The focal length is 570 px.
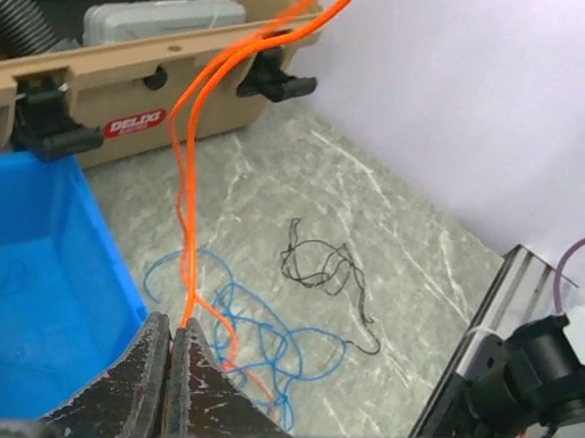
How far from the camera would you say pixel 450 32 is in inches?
29.41

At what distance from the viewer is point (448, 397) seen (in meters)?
0.62

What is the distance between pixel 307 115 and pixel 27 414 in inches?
22.17

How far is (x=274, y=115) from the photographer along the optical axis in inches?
31.69

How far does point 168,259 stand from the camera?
0.58 meters

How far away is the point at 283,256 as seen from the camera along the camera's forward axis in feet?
2.12

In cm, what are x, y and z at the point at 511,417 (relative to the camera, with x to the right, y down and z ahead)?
(20.7, 19.1, 56.9)

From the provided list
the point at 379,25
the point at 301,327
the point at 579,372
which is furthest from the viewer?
the point at 379,25

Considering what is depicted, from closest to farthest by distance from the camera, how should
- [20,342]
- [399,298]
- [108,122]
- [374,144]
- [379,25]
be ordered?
[20,342] → [108,122] → [399,298] → [379,25] → [374,144]

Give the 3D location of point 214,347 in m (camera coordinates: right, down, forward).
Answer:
(-0.075, 0.123, 0.535)

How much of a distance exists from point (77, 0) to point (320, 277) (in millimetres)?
421

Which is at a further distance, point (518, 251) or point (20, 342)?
point (518, 251)

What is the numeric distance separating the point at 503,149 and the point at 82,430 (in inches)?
30.70

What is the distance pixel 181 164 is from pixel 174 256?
0.429 feet

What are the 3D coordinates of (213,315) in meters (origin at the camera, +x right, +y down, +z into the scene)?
(-0.079, 0.096, 0.557)

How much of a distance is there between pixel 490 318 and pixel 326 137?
1.039ft

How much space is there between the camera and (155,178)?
2.099 ft

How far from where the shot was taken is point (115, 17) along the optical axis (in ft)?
1.78

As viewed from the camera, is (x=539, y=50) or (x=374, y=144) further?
(x=374, y=144)

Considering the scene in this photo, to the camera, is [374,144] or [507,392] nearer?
[507,392]

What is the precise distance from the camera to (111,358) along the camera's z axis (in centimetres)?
45.2

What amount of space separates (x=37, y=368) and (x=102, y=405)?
1.377 ft

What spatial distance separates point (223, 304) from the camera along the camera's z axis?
57.1 cm
